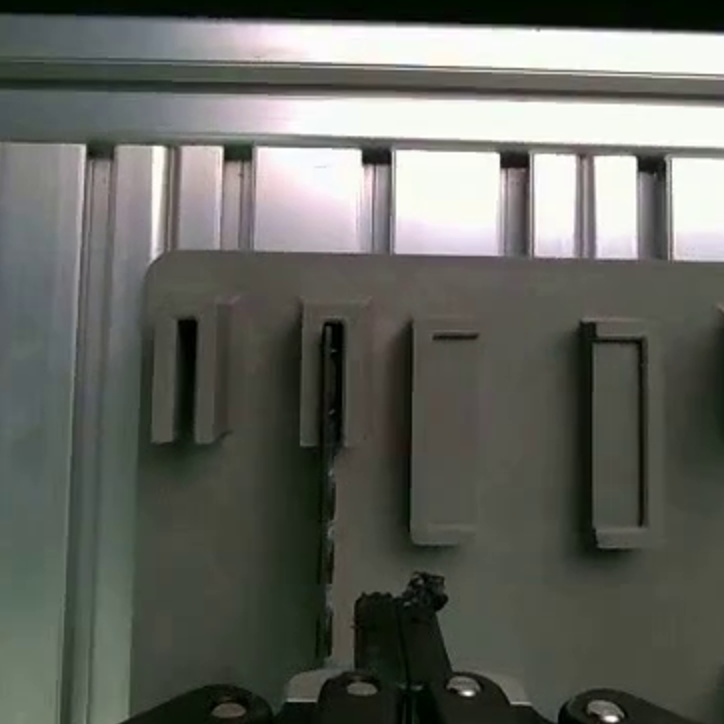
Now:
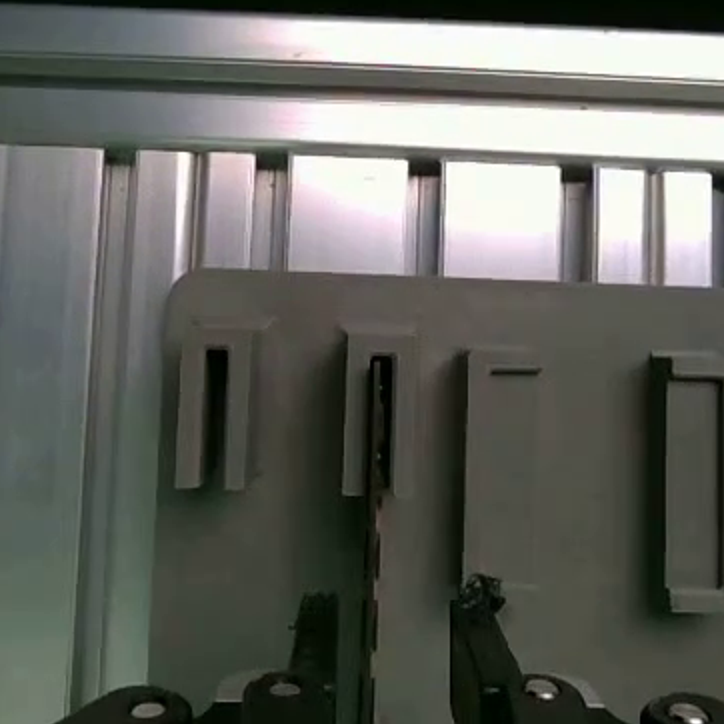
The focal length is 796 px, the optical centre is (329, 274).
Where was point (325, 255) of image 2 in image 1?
[287, 236]
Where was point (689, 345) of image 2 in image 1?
[614, 310]
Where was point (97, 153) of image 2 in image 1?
[79, 148]
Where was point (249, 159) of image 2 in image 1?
[217, 151]
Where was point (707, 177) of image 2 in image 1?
[632, 160]
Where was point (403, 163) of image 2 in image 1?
[356, 152]
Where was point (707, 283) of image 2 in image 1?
[633, 255]
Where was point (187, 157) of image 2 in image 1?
[161, 150]
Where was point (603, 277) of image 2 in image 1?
[539, 251]
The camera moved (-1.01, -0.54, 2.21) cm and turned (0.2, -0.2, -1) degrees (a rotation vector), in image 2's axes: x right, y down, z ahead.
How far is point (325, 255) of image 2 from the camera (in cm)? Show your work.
Match in image 1: (287, 236)
Lens distortion: small
Without the rotation = (287, 236) rotated by (-0.2, 0.2, 1) degrees = (290, 238)
Parallax in x = 290 − 325 = -35 px
Pixels from centre = 290 − 329 = -39 px
Depth = (focal length × move right − pixels from centre × move ahead) / parallax = (796 × (-1.01) − (-39) × 2.21) / (-35) = (-803.96 − (-86.19)) / (-35) = -717.77 / (-35) = 20.5 cm
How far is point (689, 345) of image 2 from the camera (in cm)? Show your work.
Match in image 1: (614, 310)
Lens distortion: small
Without the rotation = (614, 310) rotated by (-0.2, 0.2, 1) degrees = (616, 318)
Parallax in x = 616 − 689 = -73 px
Pixels from centre = 616 − 329 = 287 px
Depth = (focal length × move right − pixels from centre × move ahead) / parallax = (796 × (-1.01) − 287 × 2.21) / (-73) = (-803.96 − 634.27) / (-73) = -1438.23 / (-73) = 19.7 cm
